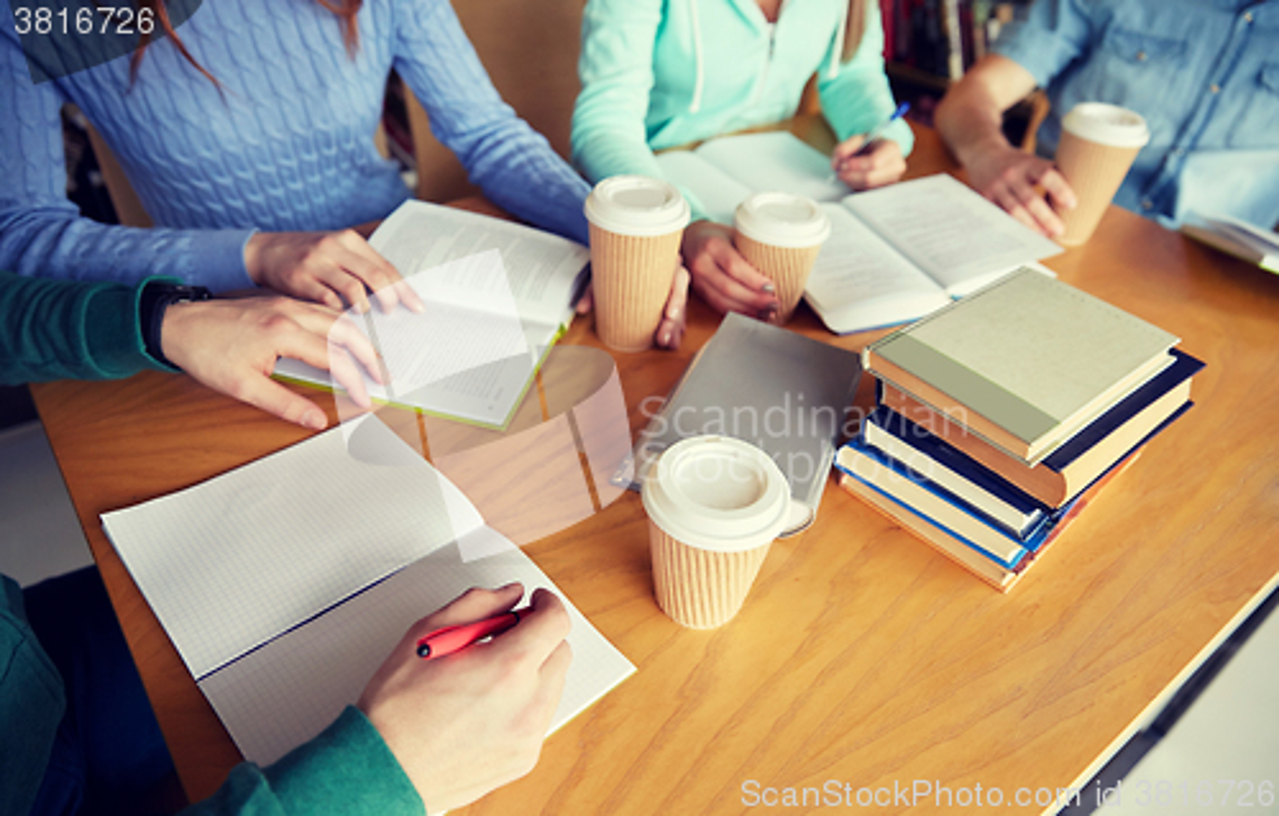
The range from the camera to the open notebook at 323,581 is 50.0 centimetres.
The blue hardcover book at 1078,448 is at a depth of 49.7 centimetres.
The image puts the disposable paper cup at 712,525 at a depth of 43.8 centimetres.
At full length, the disposable paper cup at 712,525 measures close to 10.3 centimetres.
Weighing the red pen at 466,635 against the green hardcover book at 1021,361 for camera distance, the nearer is the red pen.
A gripper closing on the green hardcover book at 1021,361 needs an opening of about 11.8 centimetres.
The span of the red pen at 466,635 from edge to edge is 1.0 centimetres.
